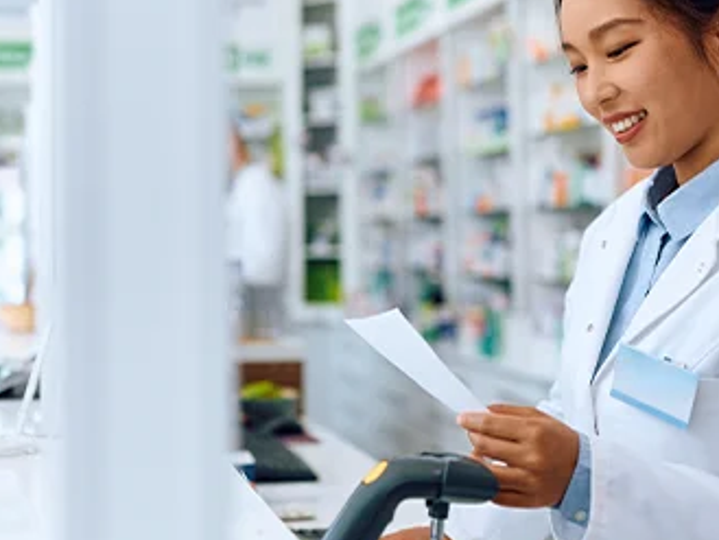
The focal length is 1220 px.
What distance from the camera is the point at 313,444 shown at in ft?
9.84

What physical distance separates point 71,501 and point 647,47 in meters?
1.11

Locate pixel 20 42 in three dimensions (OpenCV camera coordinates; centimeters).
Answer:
(-176, -118, 616)

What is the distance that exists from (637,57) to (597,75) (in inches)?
2.0

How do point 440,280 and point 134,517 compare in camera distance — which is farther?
point 440,280

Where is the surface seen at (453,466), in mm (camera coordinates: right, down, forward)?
(81, 172, 1093)

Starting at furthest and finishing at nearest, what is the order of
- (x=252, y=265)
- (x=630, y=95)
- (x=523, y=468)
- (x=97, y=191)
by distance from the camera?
(x=252, y=265) > (x=630, y=95) > (x=523, y=468) > (x=97, y=191)

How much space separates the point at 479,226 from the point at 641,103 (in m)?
4.56

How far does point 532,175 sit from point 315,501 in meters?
3.16

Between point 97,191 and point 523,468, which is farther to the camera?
point 523,468

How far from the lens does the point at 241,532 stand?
1.23 metres

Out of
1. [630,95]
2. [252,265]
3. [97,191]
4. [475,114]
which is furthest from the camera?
[252,265]

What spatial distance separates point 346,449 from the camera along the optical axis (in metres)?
2.95

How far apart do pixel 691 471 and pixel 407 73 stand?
5695 millimetres

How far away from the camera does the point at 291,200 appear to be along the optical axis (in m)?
7.59

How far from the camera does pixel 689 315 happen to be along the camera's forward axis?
5.08ft

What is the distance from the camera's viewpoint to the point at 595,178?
15.5 feet

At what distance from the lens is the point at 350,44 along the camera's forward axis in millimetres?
7618

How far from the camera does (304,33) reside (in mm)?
7804

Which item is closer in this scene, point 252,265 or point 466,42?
point 466,42

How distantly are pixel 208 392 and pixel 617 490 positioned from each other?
0.79m

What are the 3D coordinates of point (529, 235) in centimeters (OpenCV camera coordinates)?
(73, -15, 534)

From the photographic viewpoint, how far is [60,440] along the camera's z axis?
635mm
